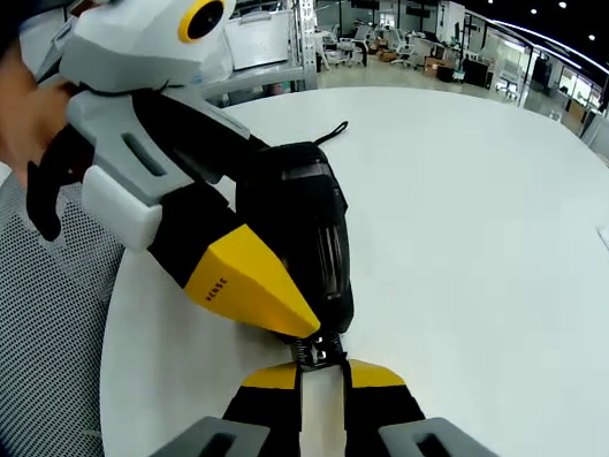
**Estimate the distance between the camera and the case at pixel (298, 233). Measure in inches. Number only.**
3.6

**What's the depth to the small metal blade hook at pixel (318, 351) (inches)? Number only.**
4.3

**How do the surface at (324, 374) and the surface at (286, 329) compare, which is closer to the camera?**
surface at (286, 329)

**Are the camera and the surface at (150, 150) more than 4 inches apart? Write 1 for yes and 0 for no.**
0

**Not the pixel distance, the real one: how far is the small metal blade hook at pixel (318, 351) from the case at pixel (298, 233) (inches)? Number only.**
2.4

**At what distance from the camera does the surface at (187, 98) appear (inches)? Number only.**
4.7

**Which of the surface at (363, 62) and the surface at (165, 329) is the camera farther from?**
surface at (363, 62)

